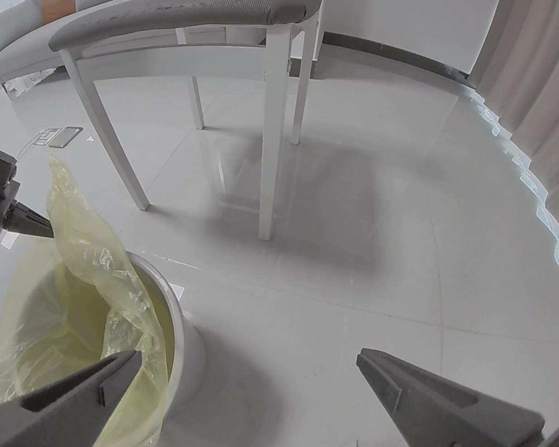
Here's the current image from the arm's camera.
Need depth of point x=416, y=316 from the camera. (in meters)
0.465m

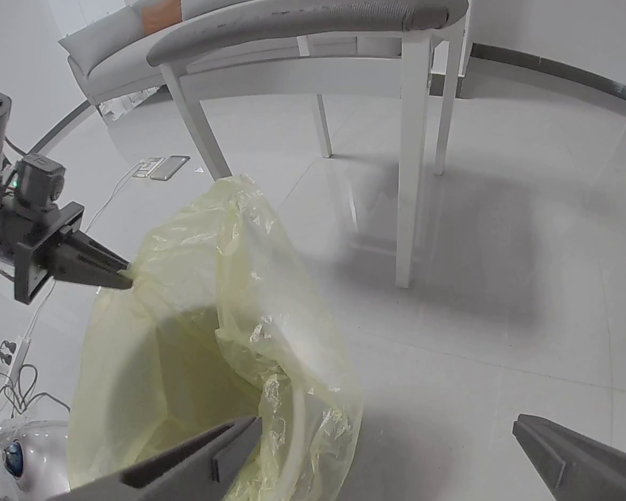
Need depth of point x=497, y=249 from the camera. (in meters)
0.503m

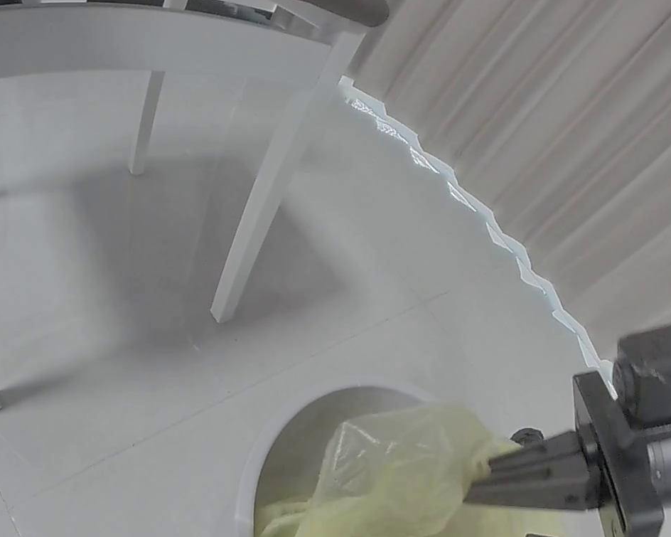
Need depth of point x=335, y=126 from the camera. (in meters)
1.293m

